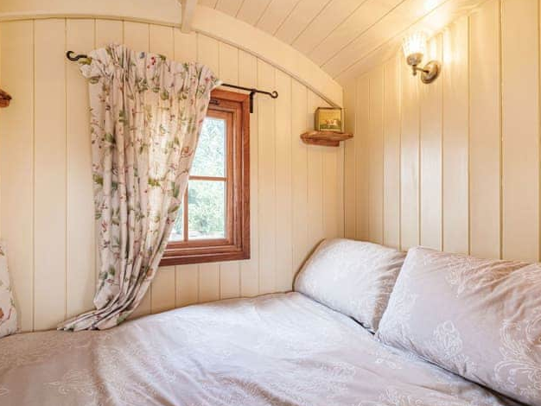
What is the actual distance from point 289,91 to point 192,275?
137cm

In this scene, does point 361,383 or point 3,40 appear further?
point 3,40

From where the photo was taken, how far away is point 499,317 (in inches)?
34.3

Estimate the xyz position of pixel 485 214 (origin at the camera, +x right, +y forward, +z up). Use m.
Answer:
(0.93, 1.26, -0.05)

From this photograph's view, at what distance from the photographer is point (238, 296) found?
6.03 ft

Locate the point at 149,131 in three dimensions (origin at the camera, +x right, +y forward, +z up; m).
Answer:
(-0.64, 1.54, 0.38)

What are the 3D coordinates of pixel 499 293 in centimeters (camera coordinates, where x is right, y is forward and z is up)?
(73, 92, -29)

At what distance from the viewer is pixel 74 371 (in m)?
0.98

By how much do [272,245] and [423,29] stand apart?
1.48 metres

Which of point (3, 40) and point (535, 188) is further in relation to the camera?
point (3, 40)

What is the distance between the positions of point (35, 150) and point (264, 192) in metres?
1.23

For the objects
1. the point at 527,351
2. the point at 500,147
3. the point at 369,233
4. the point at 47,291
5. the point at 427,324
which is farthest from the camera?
the point at 369,233

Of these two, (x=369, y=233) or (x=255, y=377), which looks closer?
(x=255, y=377)

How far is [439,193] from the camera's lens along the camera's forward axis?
4.79ft

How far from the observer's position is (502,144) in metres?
1.20

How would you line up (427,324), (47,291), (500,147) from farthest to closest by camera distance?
(47,291)
(500,147)
(427,324)

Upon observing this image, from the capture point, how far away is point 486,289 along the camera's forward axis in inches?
37.5

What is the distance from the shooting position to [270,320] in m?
1.46

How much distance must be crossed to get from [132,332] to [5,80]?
132 centimetres

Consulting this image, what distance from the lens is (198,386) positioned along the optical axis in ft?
2.95

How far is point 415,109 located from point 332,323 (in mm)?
1212

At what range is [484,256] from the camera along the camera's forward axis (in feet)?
4.15

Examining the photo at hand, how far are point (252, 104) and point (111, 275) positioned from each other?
1.28 metres
